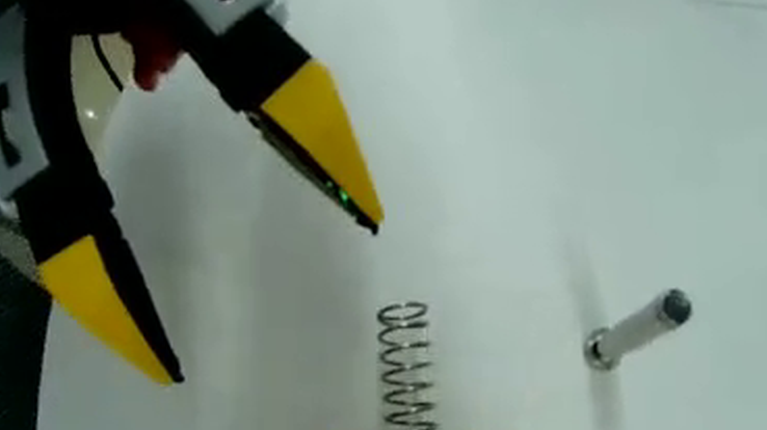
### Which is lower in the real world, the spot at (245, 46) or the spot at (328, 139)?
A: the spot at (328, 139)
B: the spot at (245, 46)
A

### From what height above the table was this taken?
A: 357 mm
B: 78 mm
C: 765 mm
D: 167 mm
D

